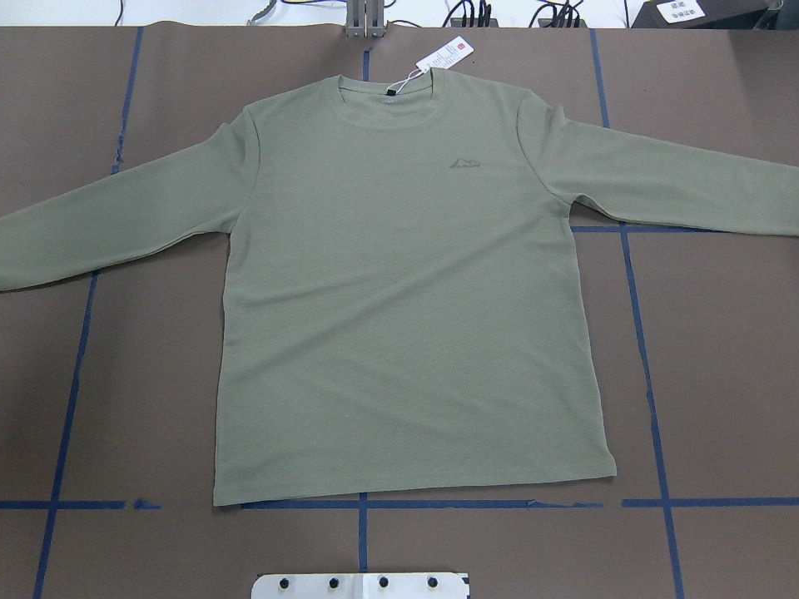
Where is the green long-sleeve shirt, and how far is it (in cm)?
(404, 314), 85.2 cm
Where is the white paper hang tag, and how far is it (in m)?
(454, 51), 1.023 m
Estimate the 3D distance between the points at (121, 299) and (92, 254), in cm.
9.0
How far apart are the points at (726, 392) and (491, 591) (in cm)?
43.0
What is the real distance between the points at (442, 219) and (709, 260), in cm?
41.3
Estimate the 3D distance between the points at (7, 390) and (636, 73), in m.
1.113
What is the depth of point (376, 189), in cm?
92.0
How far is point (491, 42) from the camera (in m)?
1.031
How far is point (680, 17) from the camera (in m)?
1.089
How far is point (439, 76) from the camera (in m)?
0.987
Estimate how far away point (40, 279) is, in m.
0.857
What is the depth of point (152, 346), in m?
0.827
